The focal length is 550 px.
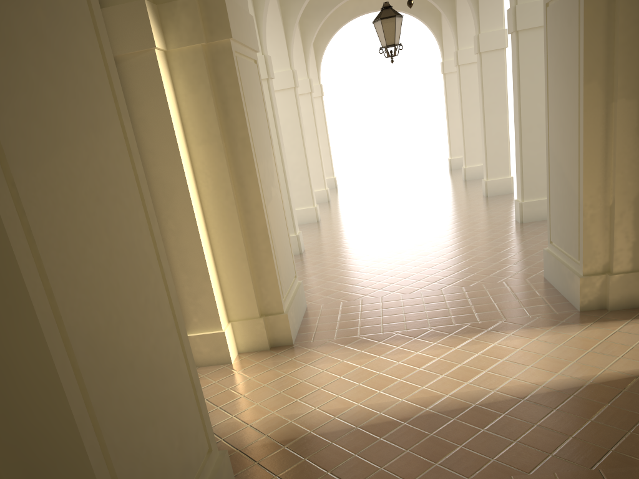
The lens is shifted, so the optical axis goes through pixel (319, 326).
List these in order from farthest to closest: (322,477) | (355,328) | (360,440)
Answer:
(355,328)
(360,440)
(322,477)

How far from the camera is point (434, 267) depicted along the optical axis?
9.25 m

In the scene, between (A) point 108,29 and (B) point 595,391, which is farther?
(A) point 108,29

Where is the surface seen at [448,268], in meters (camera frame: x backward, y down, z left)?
(-9.08, -0.97, -2.15)

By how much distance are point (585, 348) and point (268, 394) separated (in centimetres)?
332

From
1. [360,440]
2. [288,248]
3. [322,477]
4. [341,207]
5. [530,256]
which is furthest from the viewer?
[341,207]

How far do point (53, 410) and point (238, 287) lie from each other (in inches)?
176

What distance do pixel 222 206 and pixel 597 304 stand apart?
4.58 metres

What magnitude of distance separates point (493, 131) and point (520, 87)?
3.95 m

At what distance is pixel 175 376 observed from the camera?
11.3ft

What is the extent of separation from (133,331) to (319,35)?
68.6 feet

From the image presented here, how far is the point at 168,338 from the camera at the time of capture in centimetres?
343

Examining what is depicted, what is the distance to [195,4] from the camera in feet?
18.5

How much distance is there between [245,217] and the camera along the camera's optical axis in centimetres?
654

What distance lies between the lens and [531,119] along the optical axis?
10579 mm

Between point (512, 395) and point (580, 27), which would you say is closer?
point (512, 395)

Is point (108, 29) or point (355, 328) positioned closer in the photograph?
point (108, 29)

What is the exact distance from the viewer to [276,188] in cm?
738

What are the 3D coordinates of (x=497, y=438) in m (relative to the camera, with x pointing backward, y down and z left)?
(-4.40, 0.90, -1.43)

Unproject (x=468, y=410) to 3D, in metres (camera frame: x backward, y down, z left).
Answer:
(-4.86, 0.75, -1.32)

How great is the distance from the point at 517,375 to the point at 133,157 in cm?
395

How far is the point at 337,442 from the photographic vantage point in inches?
186

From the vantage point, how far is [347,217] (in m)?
15.4
